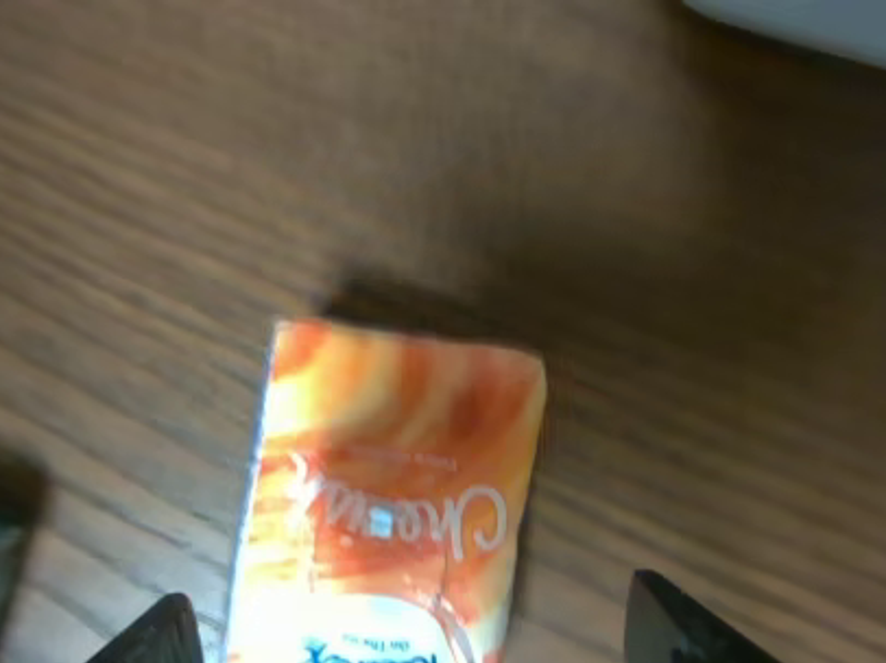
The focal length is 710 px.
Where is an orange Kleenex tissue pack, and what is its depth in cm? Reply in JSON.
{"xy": [404, 413], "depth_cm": 12.9}
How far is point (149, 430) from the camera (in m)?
0.164
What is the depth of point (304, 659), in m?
0.132
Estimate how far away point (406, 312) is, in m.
0.159
